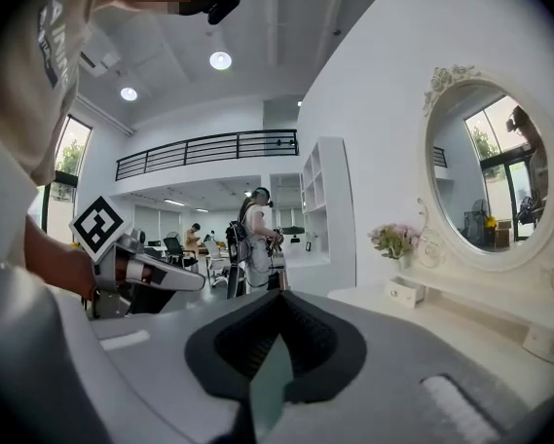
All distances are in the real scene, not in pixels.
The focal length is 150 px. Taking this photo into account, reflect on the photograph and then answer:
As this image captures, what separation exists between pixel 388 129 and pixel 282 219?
492.9 cm

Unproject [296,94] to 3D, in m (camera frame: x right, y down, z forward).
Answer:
(0.504, -3.420, 3.207)

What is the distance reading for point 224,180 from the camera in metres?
3.360

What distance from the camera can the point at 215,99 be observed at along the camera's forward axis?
308.2cm

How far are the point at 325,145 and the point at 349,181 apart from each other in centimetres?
38.7

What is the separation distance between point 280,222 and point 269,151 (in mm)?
2791

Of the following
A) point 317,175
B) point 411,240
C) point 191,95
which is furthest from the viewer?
point 191,95

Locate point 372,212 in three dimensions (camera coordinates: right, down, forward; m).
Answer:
(0.654, -0.062, 0.902)

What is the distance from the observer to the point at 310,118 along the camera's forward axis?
6.779ft

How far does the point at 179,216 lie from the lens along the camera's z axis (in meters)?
5.445

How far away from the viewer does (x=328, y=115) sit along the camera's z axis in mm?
1386

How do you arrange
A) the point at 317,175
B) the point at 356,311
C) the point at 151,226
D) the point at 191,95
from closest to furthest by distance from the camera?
the point at 356,311
the point at 317,175
the point at 191,95
the point at 151,226

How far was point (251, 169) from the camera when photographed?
3192mm

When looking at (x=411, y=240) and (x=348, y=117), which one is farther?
(x=348, y=117)

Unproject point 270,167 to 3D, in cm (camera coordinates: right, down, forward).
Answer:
(-15.6, -121.5, 319.4)

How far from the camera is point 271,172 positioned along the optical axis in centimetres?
319.1

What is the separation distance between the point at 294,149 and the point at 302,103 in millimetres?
1057

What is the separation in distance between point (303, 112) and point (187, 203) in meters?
4.665

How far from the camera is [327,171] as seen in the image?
3.882 feet

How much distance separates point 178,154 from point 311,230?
12.570ft

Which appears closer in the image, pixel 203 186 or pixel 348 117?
pixel 348 117

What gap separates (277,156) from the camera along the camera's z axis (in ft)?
10.522

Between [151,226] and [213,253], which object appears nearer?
[213,253]
